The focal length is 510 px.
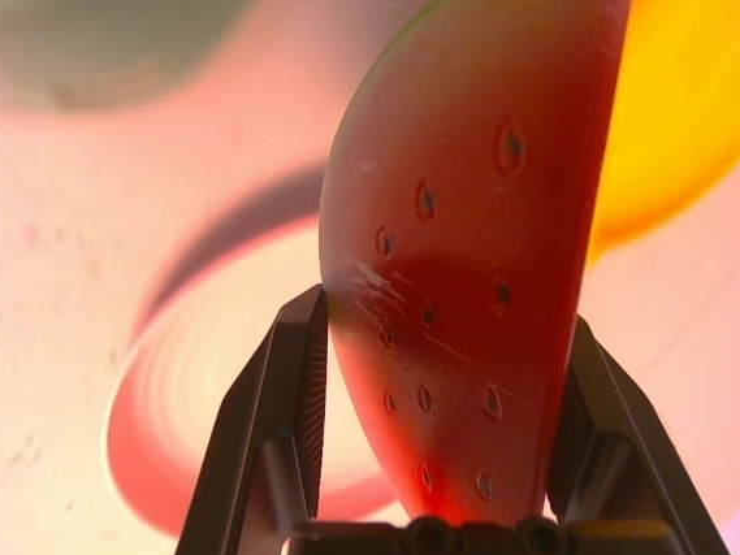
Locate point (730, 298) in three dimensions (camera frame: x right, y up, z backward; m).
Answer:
(0.234, -0.014, -0.325)

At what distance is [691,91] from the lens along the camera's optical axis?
0.211 m

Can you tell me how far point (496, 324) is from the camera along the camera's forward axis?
81 millimetres

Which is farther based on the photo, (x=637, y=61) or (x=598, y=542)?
(x=637, y=61)

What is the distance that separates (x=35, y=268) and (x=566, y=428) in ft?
0.559

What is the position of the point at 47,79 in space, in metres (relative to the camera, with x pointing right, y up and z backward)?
(-0.089, 0.055, -0.141)

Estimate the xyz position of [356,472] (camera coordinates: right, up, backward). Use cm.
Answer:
(-0.7, -10.9, -28.8)

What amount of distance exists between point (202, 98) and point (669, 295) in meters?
0.280

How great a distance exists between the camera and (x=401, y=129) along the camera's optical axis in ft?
0.289

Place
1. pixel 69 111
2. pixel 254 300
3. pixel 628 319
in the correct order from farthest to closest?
pixel 628 319
pixel 254 300
pixel 69 111

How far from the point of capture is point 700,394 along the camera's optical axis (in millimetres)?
391

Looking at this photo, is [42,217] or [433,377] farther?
[42,217]

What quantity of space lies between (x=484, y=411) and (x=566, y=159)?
46 millimetres

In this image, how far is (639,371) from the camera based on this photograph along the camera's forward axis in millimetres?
340

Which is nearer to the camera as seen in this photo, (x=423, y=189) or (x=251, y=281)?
(x=423, y=189)

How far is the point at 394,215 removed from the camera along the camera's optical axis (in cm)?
9.4

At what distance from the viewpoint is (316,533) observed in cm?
6.3

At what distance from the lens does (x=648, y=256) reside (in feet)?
0.896

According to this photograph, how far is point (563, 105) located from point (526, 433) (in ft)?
0.169

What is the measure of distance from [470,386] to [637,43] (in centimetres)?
16.9

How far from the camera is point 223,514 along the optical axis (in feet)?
0.221

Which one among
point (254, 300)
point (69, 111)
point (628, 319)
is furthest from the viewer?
point (628, 319)

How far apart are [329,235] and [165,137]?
79 mm
